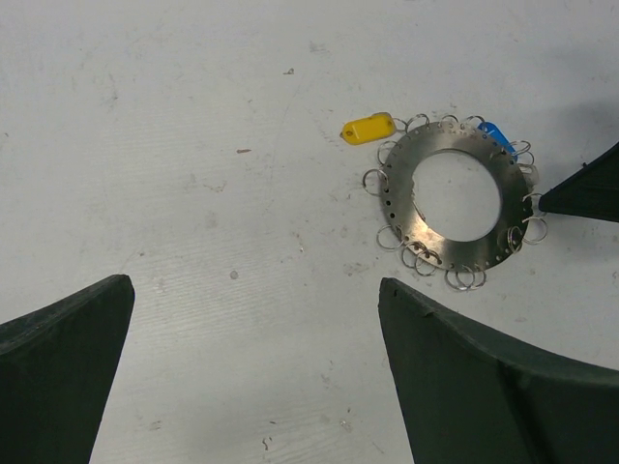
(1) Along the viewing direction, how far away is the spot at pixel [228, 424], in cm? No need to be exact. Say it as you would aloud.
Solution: Thirty-one centimetres
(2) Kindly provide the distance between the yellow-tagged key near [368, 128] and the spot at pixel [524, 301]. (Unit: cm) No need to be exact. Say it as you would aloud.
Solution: Twenty centimetres
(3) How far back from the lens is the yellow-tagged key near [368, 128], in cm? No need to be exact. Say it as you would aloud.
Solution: Thirty-nine centimetres
